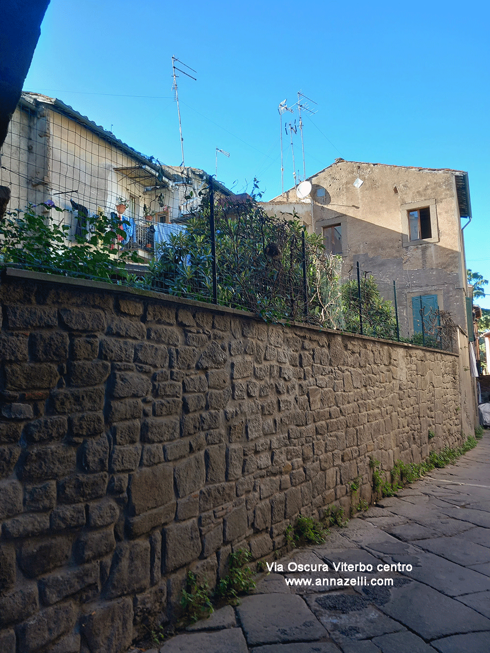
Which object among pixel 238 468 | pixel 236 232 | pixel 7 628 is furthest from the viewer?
pixel 236 232

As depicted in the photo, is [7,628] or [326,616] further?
[326,616]

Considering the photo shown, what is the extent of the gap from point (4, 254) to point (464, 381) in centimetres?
1234

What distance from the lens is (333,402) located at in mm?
5148

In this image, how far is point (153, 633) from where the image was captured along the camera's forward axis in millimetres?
2635

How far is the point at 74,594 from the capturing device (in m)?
2.28

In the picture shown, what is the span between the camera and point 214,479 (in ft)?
10.9

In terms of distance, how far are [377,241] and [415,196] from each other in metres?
1.77

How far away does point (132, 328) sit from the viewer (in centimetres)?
275

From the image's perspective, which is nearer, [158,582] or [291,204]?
[158,582]

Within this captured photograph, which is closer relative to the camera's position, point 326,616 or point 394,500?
point 326,616

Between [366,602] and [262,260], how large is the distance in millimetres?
3015

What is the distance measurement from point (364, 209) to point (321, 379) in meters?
11.7

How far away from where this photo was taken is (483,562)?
3920mm

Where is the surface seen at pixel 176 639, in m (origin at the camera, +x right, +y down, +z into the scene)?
(-0.39, 1.80, 2.66)

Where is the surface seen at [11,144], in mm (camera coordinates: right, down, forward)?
(-1246, -970, 2459)

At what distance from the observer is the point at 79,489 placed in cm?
236

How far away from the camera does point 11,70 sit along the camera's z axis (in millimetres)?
1430

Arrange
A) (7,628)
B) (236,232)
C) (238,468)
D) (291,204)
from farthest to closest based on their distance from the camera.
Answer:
(291,204) > (236,232) > (238,468) > (7,628)

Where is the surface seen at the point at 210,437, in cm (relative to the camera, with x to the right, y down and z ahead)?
(-25, 80, 333)

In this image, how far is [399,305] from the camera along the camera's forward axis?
14312 mm

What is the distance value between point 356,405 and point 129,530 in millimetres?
3686

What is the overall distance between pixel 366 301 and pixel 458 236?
356 inches
